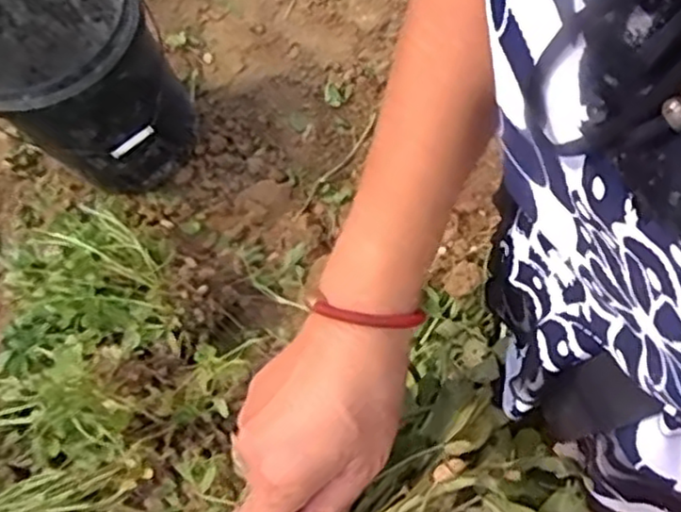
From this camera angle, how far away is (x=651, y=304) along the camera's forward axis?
0.686 feet

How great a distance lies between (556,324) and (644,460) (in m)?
0.07

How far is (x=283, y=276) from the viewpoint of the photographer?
144.4 cm

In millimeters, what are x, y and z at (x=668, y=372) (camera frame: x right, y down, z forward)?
(109, 39, 225)

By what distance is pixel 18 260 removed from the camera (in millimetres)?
1370

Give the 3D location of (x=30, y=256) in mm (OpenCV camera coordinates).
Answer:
(-534, -6, 1373)

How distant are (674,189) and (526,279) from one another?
176 mm

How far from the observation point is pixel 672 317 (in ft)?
0.65

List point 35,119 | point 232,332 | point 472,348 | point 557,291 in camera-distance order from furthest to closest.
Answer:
1. point 232,332
2. point 35,119
3. point 472,348
4. point 557,291

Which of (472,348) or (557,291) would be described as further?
(472,348)

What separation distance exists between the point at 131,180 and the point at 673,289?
1373 mm

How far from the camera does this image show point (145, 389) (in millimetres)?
1277

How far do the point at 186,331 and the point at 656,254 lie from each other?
46.18 inches

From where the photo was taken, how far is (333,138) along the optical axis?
1.53 m

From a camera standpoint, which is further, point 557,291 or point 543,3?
point 557,291

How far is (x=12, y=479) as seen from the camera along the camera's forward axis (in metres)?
1.34

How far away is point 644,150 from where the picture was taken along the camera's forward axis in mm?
178

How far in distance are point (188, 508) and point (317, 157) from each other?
2.274 feet

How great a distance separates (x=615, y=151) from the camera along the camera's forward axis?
18.9 centimetres

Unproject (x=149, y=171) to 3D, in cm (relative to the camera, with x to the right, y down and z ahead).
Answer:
(-36.8, -17.3, 148.4)

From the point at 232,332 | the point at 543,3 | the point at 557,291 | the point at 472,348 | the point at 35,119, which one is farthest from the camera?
the point at 232,332

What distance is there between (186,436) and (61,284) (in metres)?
0.34

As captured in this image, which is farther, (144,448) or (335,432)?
(144,448)
